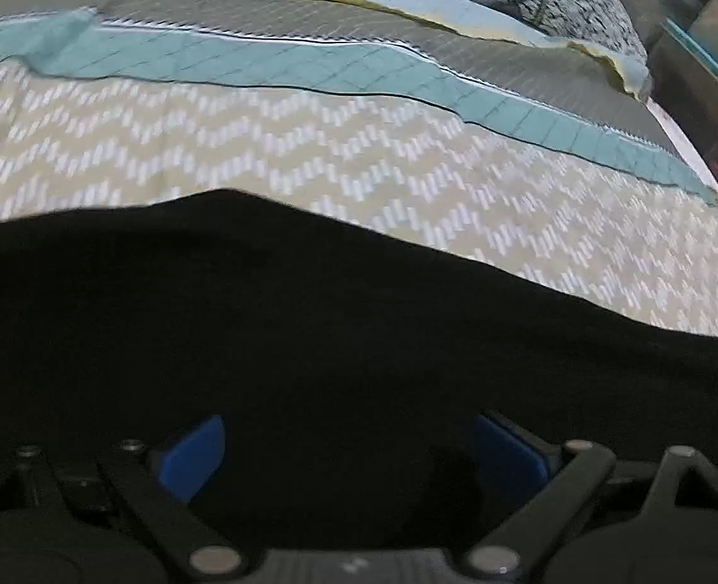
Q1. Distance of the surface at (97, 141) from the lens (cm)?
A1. Roughly 22.8cm.

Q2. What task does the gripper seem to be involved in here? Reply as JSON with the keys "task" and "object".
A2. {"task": "handling or folding fabric, perhaps laundry", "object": "black cloth"}

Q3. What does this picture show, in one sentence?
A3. An open gripper with blue finger pads faces a black cloth spread over a patterned beige and teal sheet.

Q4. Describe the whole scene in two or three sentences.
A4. A dark gripper with two blue-tipped fingers is open over a large piece of black fabric. The fabric lies on a beige sheet with a white zigzag pattern and a teal border. Beyond it are a grey patterned area, a pale blue and yellow edged cloth, and a black-and-white patterned item.

